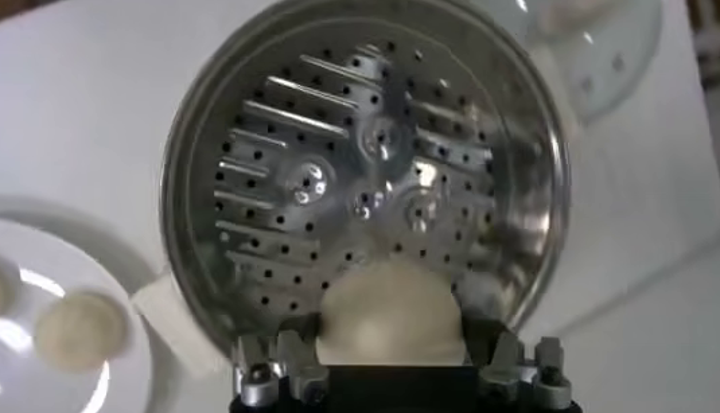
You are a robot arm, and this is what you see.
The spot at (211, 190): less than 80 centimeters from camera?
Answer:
Yes
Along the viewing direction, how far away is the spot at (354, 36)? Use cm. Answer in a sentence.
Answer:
Looking through the camera, the spot at (354, 36) is about 35.2 centimeters away.
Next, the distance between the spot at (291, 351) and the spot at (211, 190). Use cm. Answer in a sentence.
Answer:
The real-world distance between the spot at (291, 351) and the spot at (211, 190) is approximately 21.0 centimeters.
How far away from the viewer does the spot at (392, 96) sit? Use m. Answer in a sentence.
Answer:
The z-distance from the camera to the spot at (392, 96) is 0.370 meters.
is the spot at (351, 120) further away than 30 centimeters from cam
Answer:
Yes
